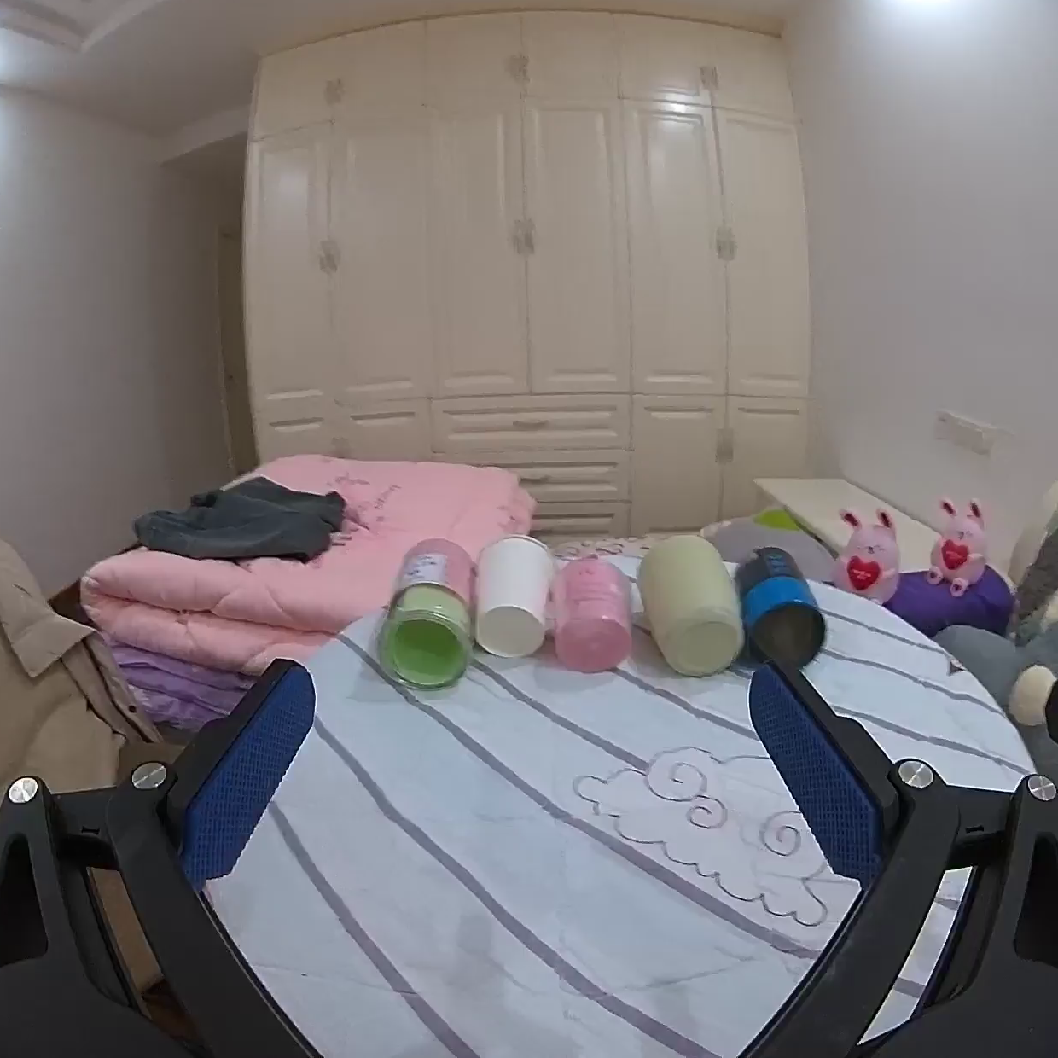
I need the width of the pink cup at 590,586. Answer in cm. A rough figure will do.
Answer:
About 5 centimeters.
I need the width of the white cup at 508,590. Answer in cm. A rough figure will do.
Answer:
About 5 centimeters.
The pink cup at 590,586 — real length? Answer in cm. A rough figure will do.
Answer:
About 9 centimeters.
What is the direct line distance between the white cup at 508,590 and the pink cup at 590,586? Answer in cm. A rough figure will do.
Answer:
About 6 centimeters.
